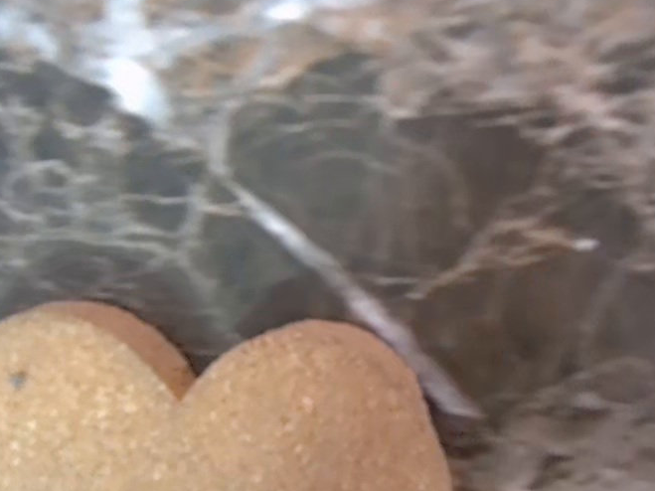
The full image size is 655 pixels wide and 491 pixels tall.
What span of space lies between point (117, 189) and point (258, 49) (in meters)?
0.026

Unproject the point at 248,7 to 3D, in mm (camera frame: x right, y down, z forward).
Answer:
(-9, -27, 89)

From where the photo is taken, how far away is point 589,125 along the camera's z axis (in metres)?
0.080

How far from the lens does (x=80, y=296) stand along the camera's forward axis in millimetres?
100

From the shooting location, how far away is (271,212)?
92 mm

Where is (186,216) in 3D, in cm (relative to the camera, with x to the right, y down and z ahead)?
(-1.8, -0.3, 9.5)

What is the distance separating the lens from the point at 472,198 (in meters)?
0.085

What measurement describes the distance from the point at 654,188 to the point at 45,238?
8.2 cm

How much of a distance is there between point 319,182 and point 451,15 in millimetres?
25

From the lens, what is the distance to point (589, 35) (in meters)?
0.079

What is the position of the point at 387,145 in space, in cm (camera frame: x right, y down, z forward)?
(0.8, -1.2, 8.7)

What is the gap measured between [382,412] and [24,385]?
48 millimetres

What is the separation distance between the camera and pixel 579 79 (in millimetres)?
80

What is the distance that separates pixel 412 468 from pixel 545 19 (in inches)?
2.16

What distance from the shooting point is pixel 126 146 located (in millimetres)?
95

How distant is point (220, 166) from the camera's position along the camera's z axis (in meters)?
0.093

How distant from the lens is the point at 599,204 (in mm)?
81
